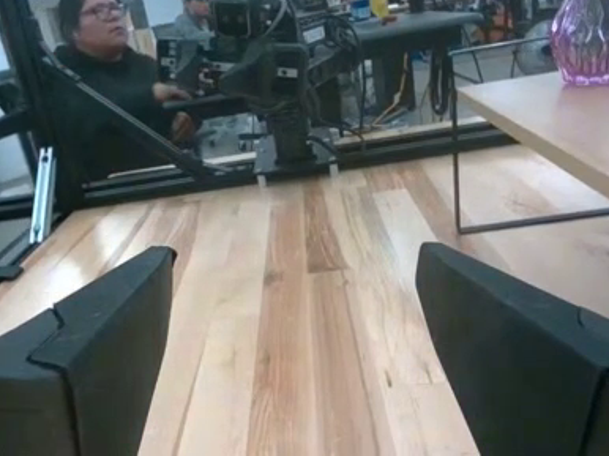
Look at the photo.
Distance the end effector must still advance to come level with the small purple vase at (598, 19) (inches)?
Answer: 12 in.
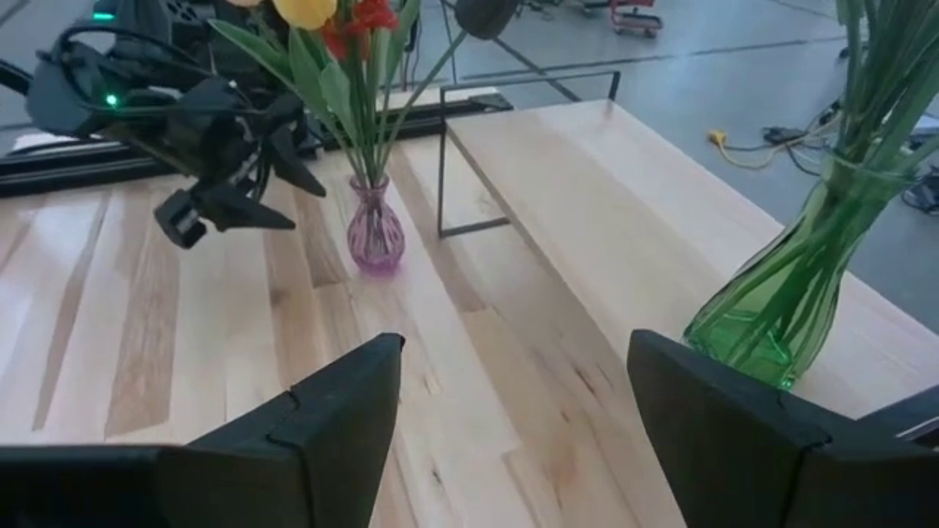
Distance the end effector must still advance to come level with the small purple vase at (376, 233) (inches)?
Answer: 15 in.
